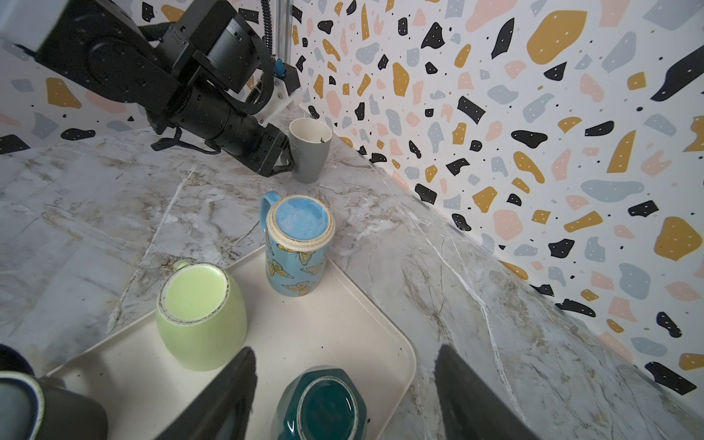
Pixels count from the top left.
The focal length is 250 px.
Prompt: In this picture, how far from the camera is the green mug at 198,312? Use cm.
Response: Its depth is about 21.8cm.

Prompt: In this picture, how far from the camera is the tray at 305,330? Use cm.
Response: Its depth is about 32.9cm.

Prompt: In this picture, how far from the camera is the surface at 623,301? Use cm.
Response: Its depth is about 42.1cm.

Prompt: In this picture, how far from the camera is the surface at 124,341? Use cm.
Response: Its depth is about 27.6cm.

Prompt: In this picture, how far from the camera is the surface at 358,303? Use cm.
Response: Its depth is about 37.1cm.

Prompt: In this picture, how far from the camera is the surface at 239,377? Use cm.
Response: Its depth is about 7.9cm.

